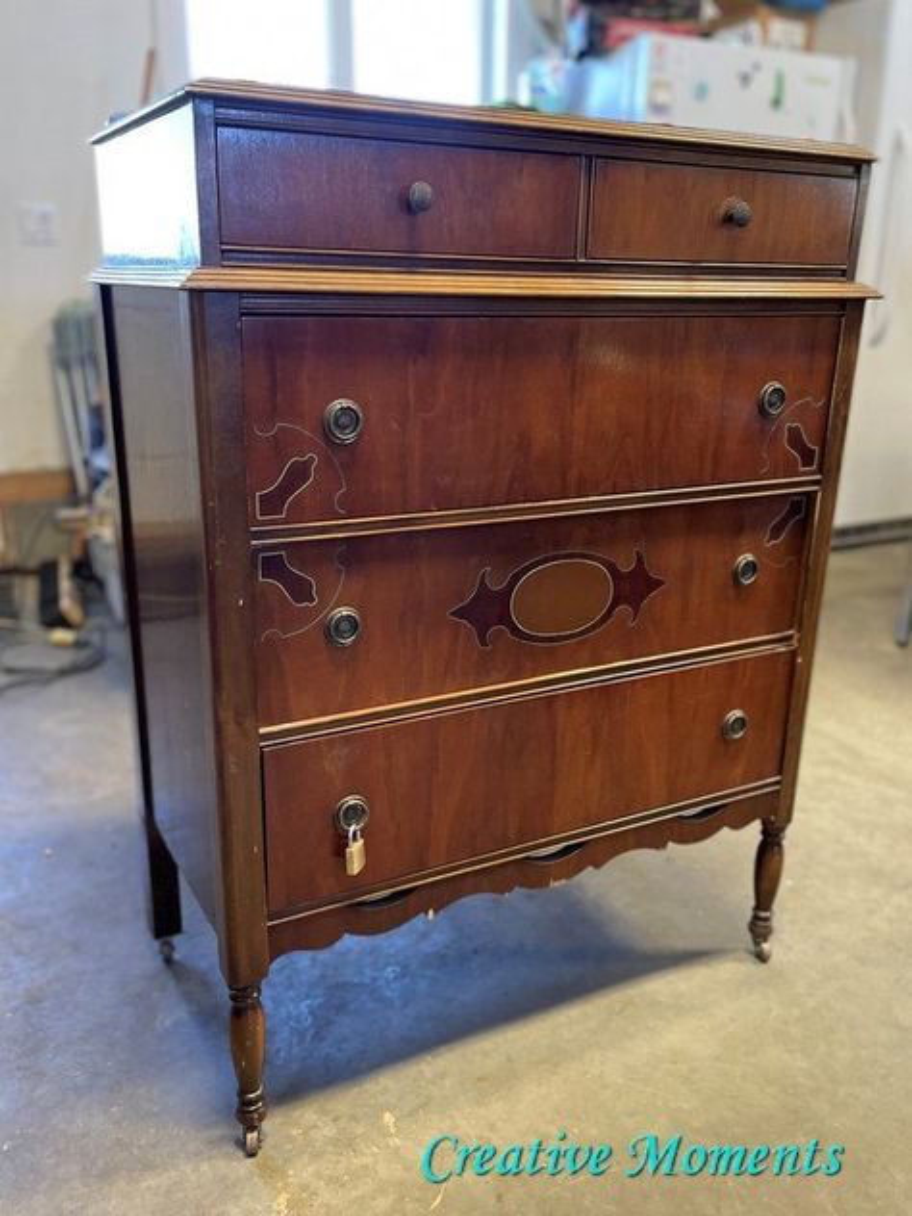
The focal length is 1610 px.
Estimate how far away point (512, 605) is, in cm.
187.4
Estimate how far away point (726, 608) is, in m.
2.038
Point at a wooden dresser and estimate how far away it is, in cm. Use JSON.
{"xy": [458, 497], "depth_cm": 179.0}
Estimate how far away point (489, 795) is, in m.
1.929
